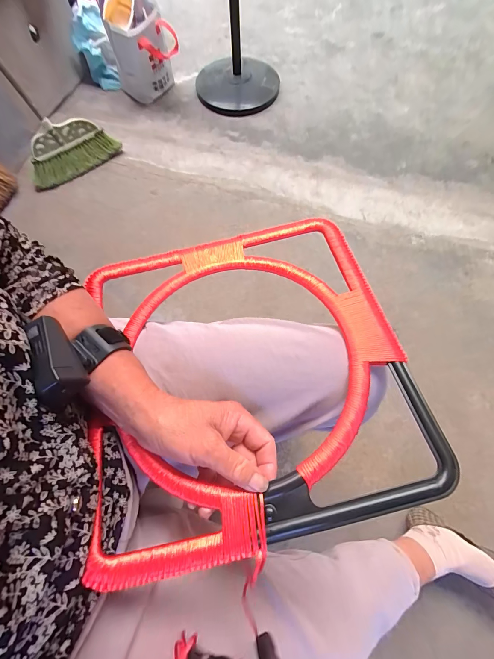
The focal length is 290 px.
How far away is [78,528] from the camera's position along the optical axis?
233 mm

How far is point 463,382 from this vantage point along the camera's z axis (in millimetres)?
828

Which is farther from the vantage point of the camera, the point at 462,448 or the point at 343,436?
the point at 462,448

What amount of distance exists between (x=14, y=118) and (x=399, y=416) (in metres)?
1.65

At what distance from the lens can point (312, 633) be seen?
32.1cm

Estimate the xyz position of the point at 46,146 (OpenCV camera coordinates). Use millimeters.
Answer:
(-761, -693, 1094)

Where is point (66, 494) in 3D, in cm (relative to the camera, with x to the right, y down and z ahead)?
(-14.0, 12.8, 22.4)

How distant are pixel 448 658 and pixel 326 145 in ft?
5.46

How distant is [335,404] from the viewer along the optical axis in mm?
297

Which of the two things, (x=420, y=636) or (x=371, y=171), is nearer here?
(x=420, y=636)

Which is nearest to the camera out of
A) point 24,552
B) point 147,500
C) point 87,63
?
point 24,552

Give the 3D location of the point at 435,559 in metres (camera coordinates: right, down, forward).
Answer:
(0.362, 0.442, 0.555)

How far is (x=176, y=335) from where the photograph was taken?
32.8 centimetres

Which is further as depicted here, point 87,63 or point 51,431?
point 87,63

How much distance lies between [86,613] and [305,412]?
0.824 ft

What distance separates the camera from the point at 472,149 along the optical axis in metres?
1.16

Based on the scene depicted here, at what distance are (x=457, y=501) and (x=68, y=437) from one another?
93.6 cm

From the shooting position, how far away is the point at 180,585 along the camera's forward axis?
11.74 inches

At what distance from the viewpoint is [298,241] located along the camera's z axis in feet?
3.35

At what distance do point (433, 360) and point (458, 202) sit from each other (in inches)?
26.41

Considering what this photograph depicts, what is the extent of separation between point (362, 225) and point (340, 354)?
3.029 feet

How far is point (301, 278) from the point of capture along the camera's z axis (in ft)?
1.13

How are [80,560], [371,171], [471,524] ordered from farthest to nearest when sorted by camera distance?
[371,171] → [471,524] → [80,560]
